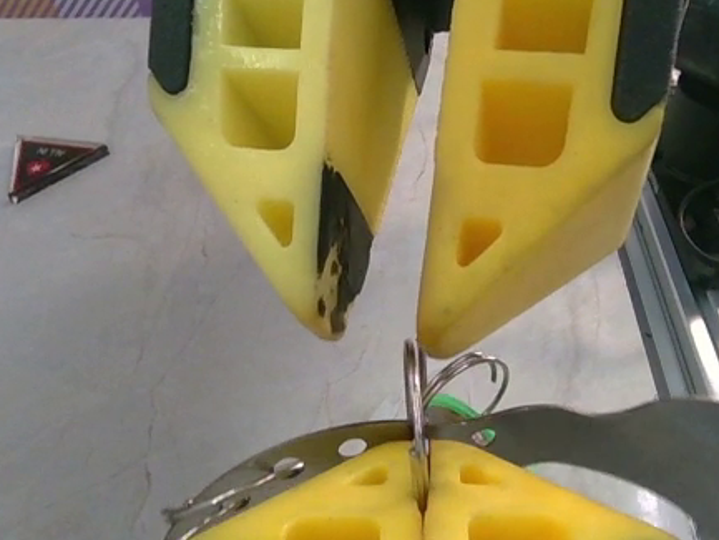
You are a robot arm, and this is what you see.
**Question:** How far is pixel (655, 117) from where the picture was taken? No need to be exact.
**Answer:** 7cm

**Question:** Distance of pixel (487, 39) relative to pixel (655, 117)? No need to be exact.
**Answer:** 2cm

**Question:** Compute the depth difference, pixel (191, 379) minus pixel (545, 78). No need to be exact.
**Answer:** 26cm

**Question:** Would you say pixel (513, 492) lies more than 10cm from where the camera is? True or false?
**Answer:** False

